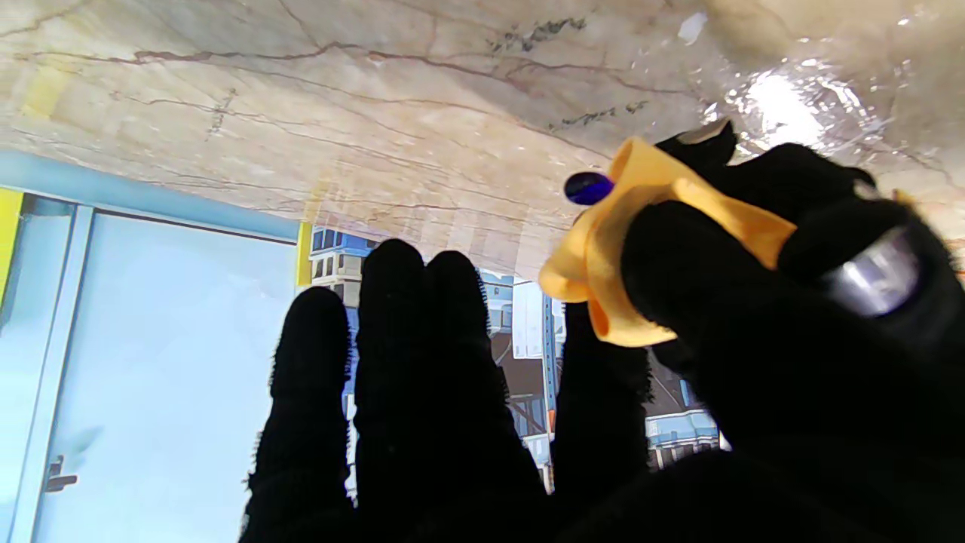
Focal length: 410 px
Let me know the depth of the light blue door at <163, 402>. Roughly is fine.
roughly 13 in

